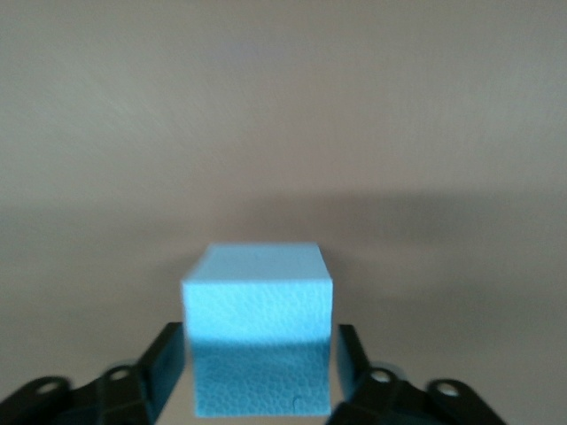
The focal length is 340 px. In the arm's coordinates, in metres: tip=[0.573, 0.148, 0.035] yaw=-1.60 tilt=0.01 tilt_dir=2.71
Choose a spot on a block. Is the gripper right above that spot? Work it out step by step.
Block: at (257, 346)
Where the gripper would land: (263, 338)
Gap right in the picture ≈ -0.001 m
Gap up in the picture ≈ 0.010 m (as if seen from straight overhead; perspective puts the point's pixel below the landing spot)
Picture right, in the arm's axes = (cos(yaw), sin(yaw)) = (cos(-1.60), sin(-1.60)) = (-0.029, -1.000)
Picture up, in the arm's axes = (-sin(yaw), cos(yaw)) = (1.000, -0.029)
Move = gap right × picture right + gap up × picture up = -0.001 × (-0.029, -1.000) + 0.010 × (1.000, -0.029) = (0.010, 0.001) m
Goal = tip + move = (0.573, 0.148) + (0.010, 0.001) = (0.583, 0.149) m
Length of the move = √(0.010² + 0.001²) = 0.010 m
Lined up (within 0.02 m)? 0.010 < 0.02, so yes
